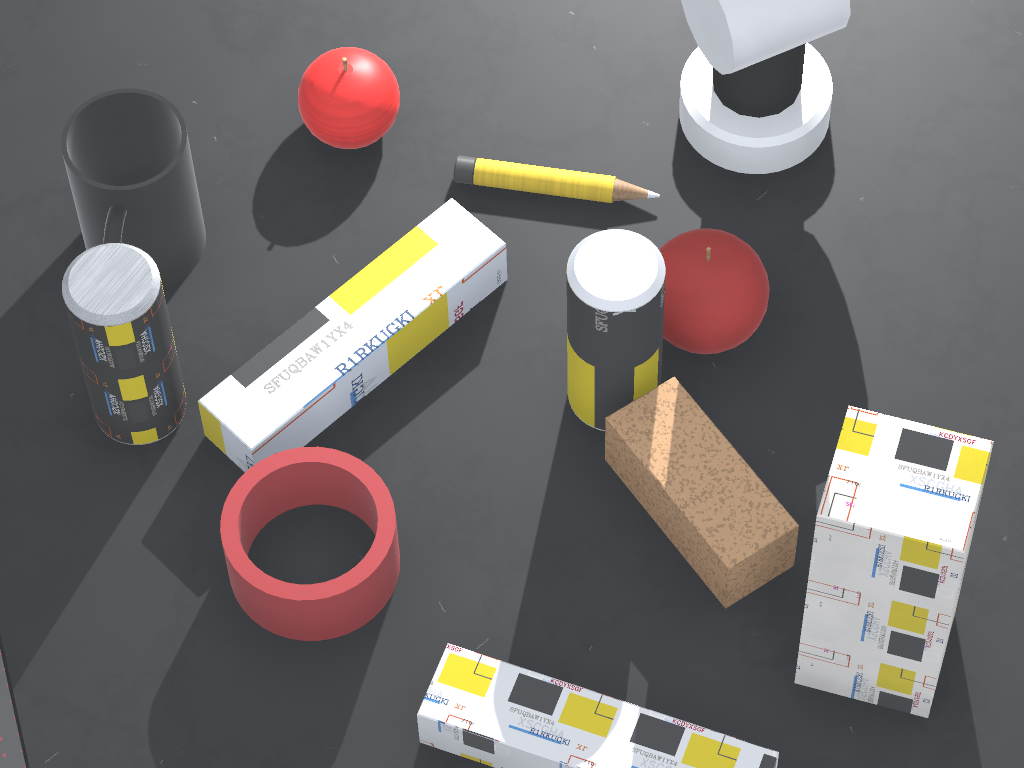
Find the depth of the box located at (700, 492). 5.4 ft
What's the length of the vector from the roll of tape located at (292, 490) to the marker located at (546, 180)? 0.8 ft
How wide must the gripper open to fit around the roll of tape? 0.3 ft
Longest side of the box located at (700, 492) — how long? 0.4 ft
I want to know how far the marker is from the camera. 5.9 ft
